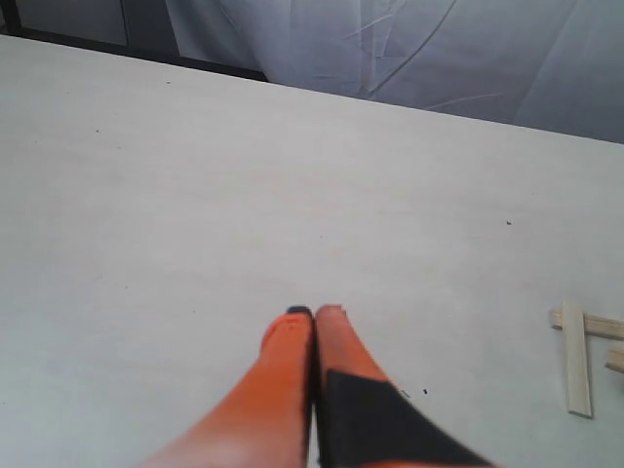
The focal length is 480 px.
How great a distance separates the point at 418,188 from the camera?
1.893 ft

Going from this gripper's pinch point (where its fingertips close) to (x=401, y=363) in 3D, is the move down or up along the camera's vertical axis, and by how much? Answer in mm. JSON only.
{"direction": "down", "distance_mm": 101}

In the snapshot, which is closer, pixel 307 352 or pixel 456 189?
pixel 307 352

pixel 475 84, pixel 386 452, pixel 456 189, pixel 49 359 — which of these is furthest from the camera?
pixel 475 84

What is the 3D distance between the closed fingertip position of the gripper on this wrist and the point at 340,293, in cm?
34.7

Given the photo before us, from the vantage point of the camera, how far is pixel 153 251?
465 millimetres

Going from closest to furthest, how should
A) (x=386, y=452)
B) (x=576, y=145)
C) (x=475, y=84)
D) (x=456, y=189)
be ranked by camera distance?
(x=386, y=452) → (x=456, y=189) → (x=576, y=145) → (x=475, y=84)

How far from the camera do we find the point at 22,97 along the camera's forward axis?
0.587 meters

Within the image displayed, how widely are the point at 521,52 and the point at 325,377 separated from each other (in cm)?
77.4

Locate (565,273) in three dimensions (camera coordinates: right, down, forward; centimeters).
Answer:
(27.4, 6.6, 52.0)

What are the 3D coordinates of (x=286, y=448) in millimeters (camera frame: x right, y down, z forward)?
(-3, 30, 62)

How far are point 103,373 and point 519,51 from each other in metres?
0.705

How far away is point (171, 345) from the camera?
406 millimetres

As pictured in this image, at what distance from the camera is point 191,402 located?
37.8 cm

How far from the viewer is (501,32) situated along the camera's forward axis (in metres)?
0.720

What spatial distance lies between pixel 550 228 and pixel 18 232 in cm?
56.5

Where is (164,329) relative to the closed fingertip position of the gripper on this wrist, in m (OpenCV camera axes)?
(-0.128, 0.069, 0.295)

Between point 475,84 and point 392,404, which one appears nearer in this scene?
point 392,404

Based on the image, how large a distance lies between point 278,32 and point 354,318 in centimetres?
53.6

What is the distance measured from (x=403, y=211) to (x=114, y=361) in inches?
13.00

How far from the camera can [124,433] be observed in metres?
0.357

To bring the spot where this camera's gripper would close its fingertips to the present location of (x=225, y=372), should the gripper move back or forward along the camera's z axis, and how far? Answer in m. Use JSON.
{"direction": "forward", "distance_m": 0.277}

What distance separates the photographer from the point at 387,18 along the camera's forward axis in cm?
72.8

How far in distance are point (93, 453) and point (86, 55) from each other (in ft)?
1.714

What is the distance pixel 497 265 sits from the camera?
0.513m

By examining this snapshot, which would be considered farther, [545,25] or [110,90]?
[545,25]

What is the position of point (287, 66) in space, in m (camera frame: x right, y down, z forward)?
(-0.041, -0.255, 0.843)
